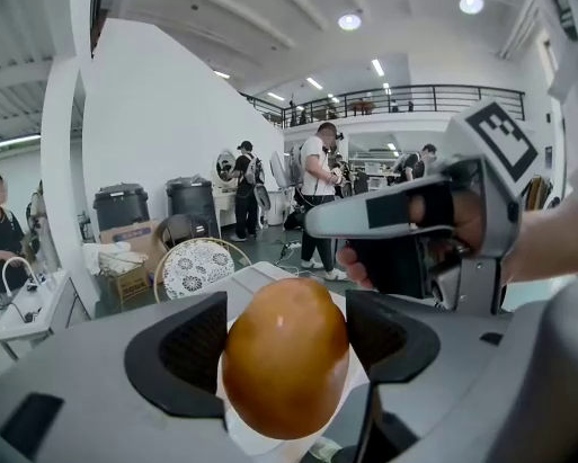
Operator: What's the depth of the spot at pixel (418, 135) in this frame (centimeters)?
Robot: About 379.7 cm
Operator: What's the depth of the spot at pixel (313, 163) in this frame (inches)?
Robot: About 59.4 in
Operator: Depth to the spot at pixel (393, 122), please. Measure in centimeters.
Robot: About 363.9 cm
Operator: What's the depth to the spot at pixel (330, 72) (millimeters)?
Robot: About 5019 mm
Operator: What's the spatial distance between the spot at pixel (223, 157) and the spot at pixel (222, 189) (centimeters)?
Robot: About 58.7 cm
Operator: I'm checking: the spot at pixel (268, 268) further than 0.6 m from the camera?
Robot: Yes
